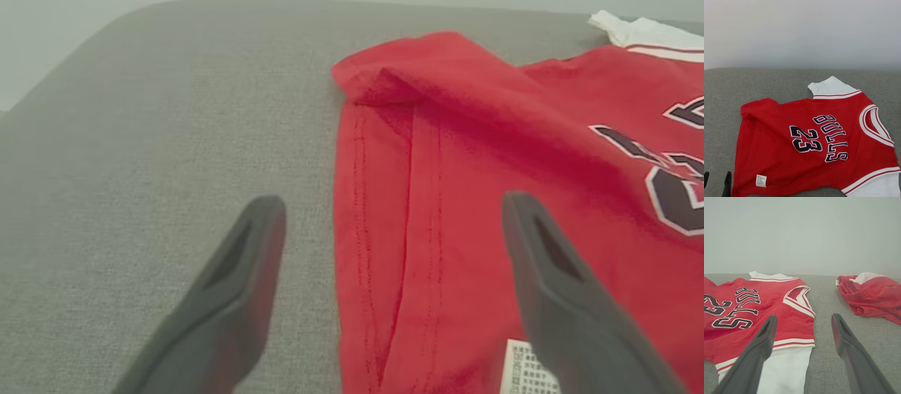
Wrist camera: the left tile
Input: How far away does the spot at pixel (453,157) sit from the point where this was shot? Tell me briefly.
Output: Looks like 32.4 cm.
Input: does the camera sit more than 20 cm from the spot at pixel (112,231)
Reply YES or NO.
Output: YES
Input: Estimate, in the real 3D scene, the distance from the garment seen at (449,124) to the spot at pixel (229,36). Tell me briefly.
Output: roughly 23.7 cm
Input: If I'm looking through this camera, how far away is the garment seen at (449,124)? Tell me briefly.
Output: Looks like 33.2 cm.
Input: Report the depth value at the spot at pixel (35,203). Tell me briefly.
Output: 32.3 cm from the camera.
